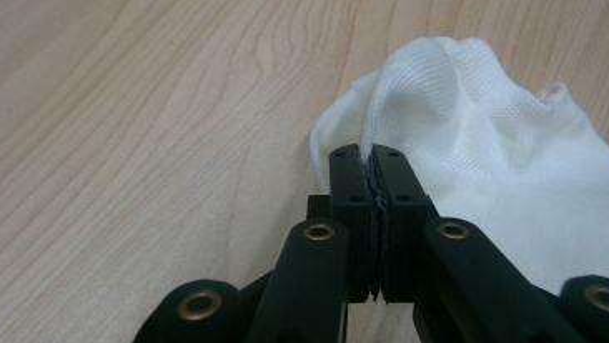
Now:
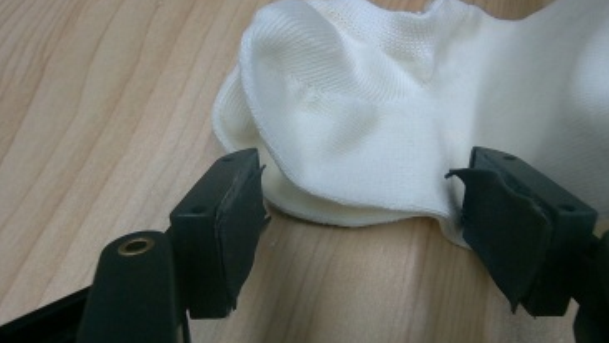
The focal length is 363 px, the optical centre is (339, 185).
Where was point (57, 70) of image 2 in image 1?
[363, 28]
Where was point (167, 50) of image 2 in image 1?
[450, 29]
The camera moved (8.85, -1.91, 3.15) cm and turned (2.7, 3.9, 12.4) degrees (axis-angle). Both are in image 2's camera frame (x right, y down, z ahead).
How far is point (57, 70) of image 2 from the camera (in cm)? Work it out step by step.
Match in image 1: (363, 28)
Lens distortion: small
With the camera's turn undone = (363, 28) rotated by (-2.7, -3.9, -12.4) degrees = (306, 49)
Shift in x = 306 − 57 = 249 px
Pixels from centre = 306 − 339 = -33 px
Depth = (focal length × move right − pixels from centre × move ahead) ÷ shift = (363 × 8.85 − (-33) × 3.15) ÷ 249 = (3212.55 − (-103.95)) ÷ 249 = 3316.5 ÷ 249 = 13.3 cm
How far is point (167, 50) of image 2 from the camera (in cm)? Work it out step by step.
Match in image 1: (450, 29)
Lens distortion: small
With the camera's turn undone = (450, 29) rotated by (-2.7, -3.9, -12.4) degrees = (389, 34)
Shift in x = 389 − 167 = 222 px
Pixels from centre = 389 − 339 = 50 px
Depth = (focal length × move right − pixels from centre × move ahead) ÷ shift = (363 × 8.85 − 50 × 3.15) ÷ 222 = (3212.55 − 157.5) ÷ 222 = 3055.05 ÷ 222 = 13.8 cm
